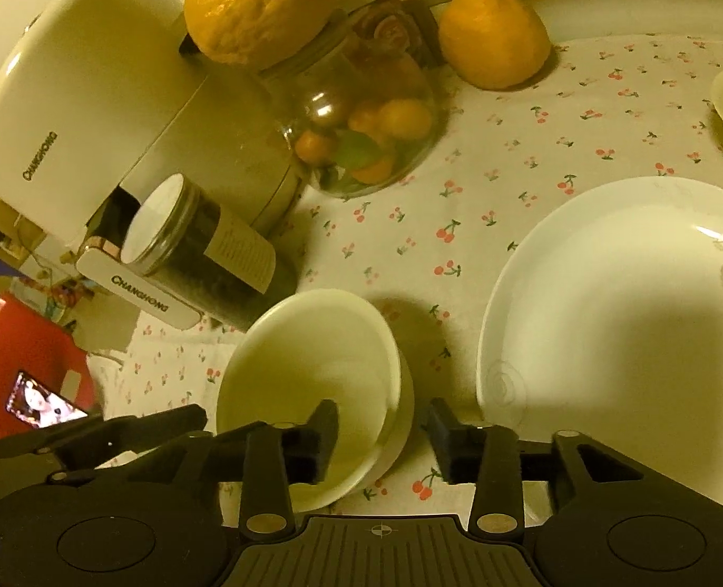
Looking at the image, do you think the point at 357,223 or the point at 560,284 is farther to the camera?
the point at 357,223

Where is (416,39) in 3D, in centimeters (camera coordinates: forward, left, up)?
(30.6, -4.6, 23.5)

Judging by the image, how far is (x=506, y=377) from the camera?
15.9 centimetres

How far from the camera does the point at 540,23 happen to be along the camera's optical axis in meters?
0.245

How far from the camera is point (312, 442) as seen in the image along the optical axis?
9.7 centimetres

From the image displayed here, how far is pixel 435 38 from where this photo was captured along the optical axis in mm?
332

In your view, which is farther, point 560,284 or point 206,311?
point 206,311

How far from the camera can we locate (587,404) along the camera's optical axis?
0.487 feet

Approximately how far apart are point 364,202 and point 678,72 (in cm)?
29.7

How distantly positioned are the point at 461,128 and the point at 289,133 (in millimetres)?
132

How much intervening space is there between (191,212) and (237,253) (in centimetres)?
4.4

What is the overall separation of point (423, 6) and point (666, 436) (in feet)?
1.320

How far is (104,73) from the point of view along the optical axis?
0.198 m

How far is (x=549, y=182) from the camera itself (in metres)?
0.225

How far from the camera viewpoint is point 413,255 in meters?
0.248

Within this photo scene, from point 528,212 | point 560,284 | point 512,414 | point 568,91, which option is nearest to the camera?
point 512,414

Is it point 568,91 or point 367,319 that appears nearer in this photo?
point 367,319

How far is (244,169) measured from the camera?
294 millimetres

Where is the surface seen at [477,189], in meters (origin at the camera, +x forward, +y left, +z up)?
(0.249, -0.077, 0.071)

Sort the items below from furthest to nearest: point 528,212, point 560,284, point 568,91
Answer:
point 568,91
point 528,212
point 560,284

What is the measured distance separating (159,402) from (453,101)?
14.92 inches

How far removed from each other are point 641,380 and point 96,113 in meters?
0.358

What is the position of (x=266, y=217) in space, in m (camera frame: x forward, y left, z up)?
(0.324, 0.081, 0.065)
